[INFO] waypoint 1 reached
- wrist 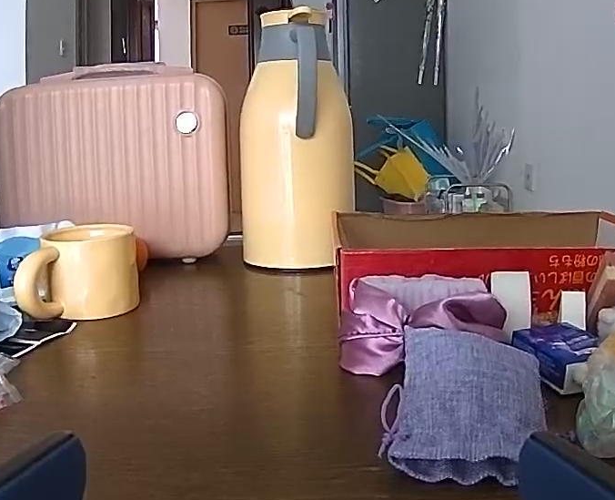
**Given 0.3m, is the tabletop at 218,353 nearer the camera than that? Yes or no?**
no

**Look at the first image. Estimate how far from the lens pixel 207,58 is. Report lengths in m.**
5.28m

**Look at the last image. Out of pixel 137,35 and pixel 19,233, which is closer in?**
pixel 19,233

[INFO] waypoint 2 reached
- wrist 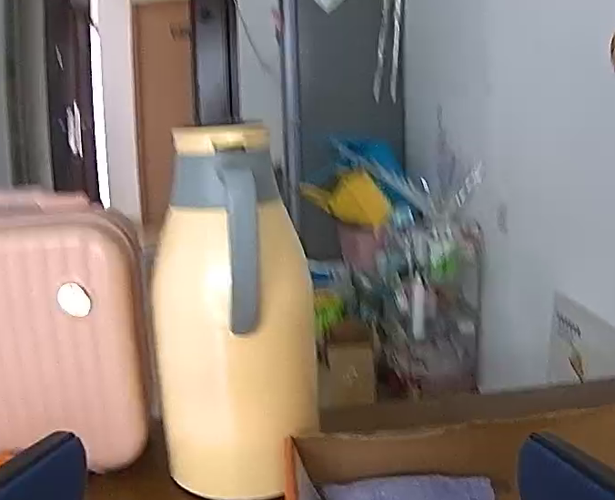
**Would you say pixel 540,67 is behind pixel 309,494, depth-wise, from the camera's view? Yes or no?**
yes

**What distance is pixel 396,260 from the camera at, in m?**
2.46m

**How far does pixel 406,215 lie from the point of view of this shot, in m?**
2.52m

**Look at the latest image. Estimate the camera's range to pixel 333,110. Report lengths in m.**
3.16m

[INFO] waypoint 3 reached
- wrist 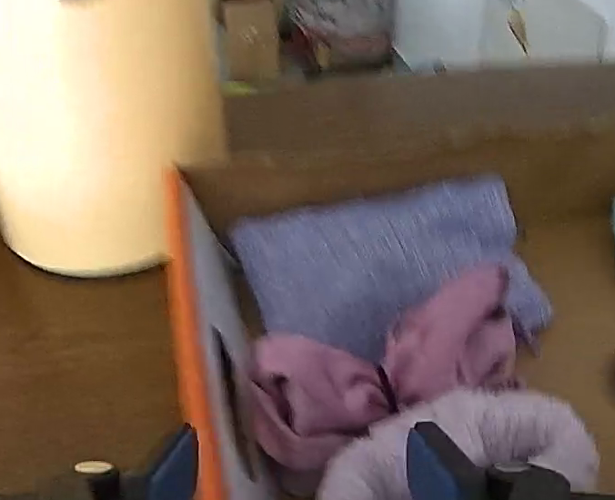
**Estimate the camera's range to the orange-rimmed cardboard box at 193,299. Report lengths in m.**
0.25m

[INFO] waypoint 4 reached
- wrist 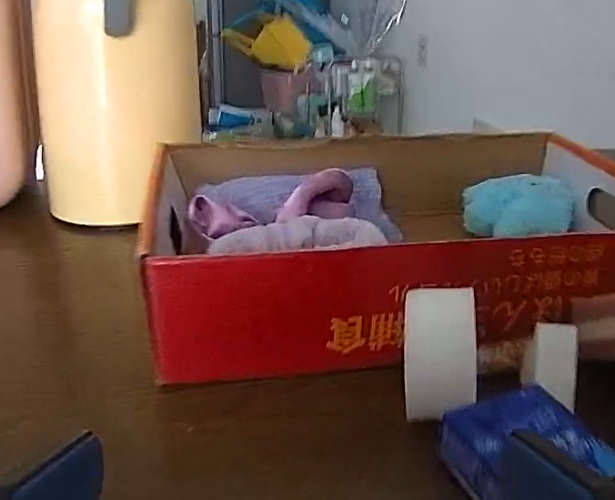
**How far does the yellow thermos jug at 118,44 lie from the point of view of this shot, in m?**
0.49m

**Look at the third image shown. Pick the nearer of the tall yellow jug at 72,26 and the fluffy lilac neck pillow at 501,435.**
the fluffy lilac neck pillow

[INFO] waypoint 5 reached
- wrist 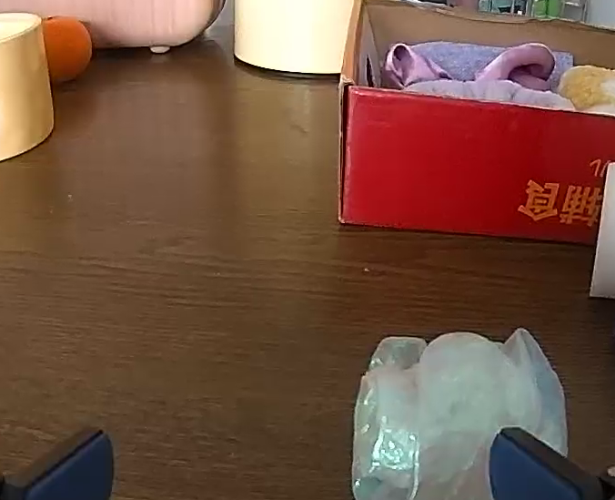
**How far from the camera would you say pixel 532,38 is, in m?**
0.49m

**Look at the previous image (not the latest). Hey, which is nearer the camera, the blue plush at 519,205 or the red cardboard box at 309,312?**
the red cardboard box

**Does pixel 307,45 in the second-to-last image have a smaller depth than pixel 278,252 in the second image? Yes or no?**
no

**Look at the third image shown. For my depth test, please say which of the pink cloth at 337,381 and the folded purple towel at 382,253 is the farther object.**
the folded purple towel

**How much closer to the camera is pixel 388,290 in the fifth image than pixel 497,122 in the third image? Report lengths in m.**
0.18m

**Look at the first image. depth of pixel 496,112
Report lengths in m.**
2.58m

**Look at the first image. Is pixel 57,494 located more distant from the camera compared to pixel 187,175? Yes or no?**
no

